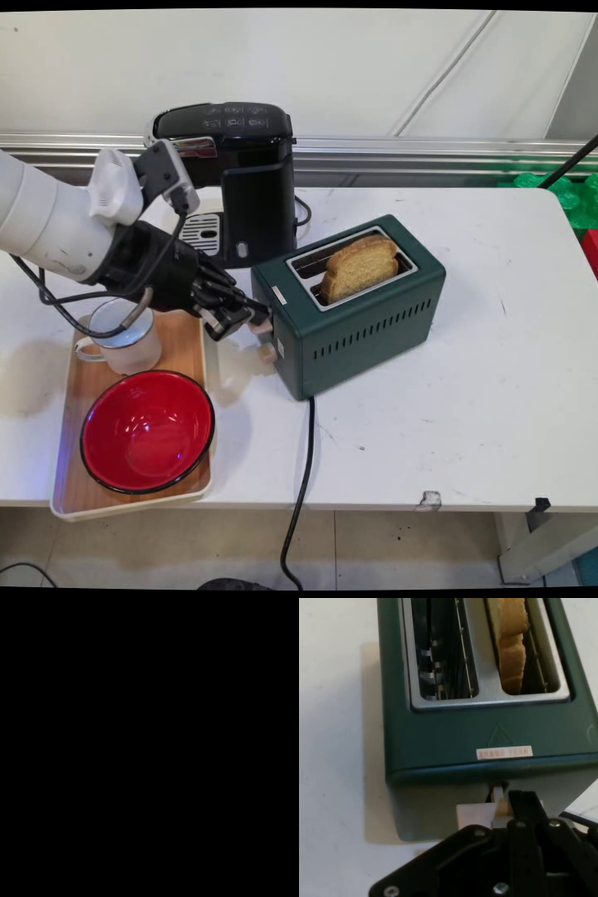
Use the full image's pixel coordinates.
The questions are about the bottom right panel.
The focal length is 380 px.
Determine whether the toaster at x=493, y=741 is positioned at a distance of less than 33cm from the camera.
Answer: yes
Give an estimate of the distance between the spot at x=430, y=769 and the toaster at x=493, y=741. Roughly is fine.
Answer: roughly 4cm
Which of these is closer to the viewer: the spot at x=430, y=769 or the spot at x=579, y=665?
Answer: the spot at x=430, y=769
